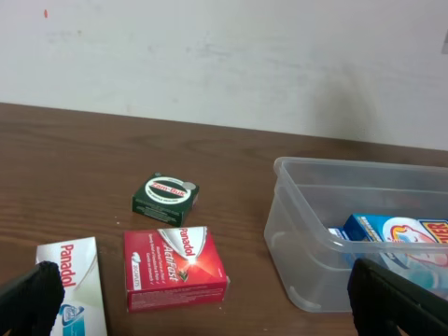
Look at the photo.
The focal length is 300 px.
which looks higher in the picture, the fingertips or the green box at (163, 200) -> the green box at (163, 200)
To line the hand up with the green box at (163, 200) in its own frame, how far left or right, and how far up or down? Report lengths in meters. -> left by 0.041, then down by 0.118
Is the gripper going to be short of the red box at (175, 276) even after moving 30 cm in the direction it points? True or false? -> false
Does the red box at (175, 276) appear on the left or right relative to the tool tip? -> left
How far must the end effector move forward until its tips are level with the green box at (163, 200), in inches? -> 9.2
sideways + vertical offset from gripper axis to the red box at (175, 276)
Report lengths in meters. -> left by 0.019, then down by 0.126
